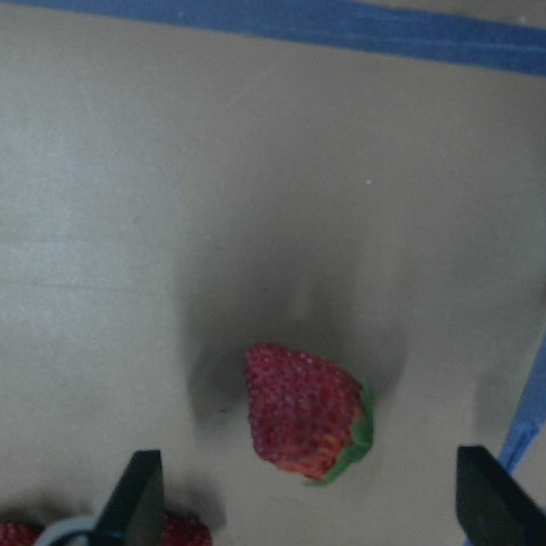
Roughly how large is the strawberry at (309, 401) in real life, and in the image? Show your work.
True size ≈ 3.1 cm
Opposite edges: (309, 354), (309, 478)
Size in the image = 478 - 354 = 124 px
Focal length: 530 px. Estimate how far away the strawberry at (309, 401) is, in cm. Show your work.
Depth = focal length × true size / size in the image = 530 × 3.1 / 124 = 13.2 cm
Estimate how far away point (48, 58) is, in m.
0.123
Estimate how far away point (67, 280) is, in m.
0.144
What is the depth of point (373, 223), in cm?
13.8
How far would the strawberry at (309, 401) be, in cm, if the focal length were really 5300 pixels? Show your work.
Depth = focal length × true size / size in the image = 5300 × 3.1 / 124 = 132.5 cm
